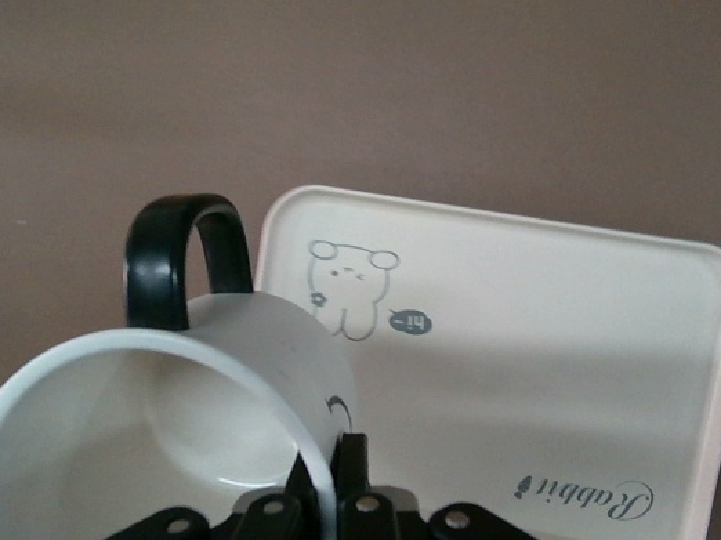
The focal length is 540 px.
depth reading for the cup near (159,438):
8.0 in.
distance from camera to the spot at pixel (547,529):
13.9 in.
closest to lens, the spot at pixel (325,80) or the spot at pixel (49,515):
The spot at pixel (49,515).
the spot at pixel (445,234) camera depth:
13.7 in.
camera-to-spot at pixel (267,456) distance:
8.3 in.
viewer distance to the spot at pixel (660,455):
13.4 in.
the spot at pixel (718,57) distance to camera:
12.7 in.
